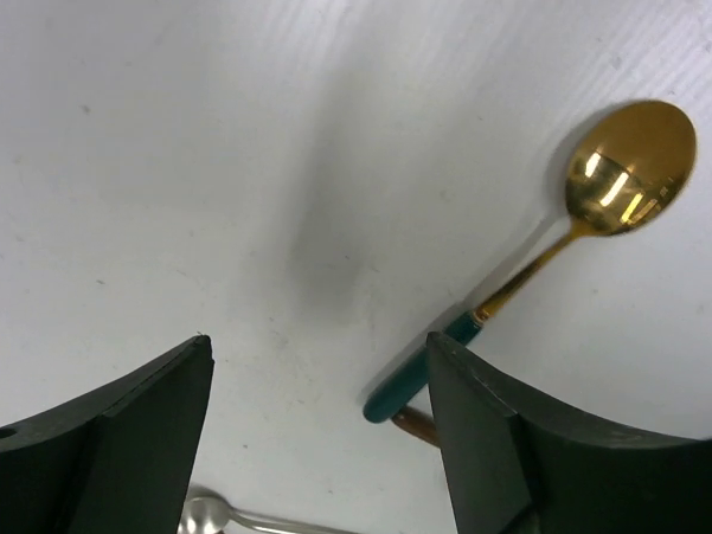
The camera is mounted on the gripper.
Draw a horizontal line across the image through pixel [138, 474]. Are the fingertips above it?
Yes.
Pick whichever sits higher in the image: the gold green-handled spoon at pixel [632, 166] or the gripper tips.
In the image, the gold green-handled spoon at pixel [632, 166] appears higher than the gripper tips.
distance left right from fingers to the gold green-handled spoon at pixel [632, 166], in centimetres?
For the gold green-handled spoon at pixel [632, 166]: 10.8 centimetres to the right.
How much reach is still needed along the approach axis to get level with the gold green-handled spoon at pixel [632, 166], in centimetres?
Roughly 5.2 centimetres.
